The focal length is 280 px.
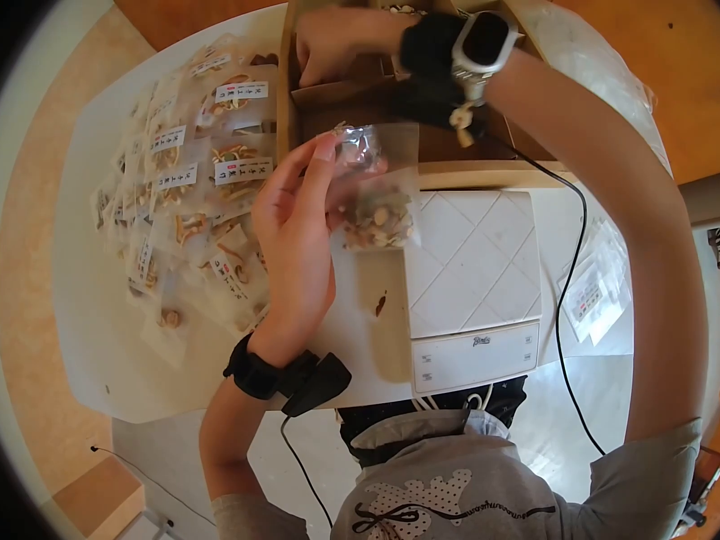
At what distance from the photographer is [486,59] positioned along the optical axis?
90mm

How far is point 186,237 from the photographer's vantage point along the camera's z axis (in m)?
0.215

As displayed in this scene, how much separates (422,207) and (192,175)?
0.200m

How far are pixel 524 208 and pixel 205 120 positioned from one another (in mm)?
305

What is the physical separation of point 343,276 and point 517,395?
399 mm

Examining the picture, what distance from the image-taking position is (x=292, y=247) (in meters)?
0.156

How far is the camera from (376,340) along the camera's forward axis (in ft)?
0.814

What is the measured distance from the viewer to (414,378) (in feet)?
0.741

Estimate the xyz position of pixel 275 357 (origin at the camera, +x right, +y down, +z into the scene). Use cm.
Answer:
(-5.9, 6.0, 17.7)

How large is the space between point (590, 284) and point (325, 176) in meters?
0.305

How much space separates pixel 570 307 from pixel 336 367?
0.256 metres

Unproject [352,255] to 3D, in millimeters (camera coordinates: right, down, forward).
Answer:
(-7, -13, 250)

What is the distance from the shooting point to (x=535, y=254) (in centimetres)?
21.7

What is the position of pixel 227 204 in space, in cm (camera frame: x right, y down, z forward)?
(-11.2, -5.4, 20.8)

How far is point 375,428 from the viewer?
374mm

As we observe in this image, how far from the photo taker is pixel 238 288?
0.738ft

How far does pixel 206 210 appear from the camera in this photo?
0.676 feet
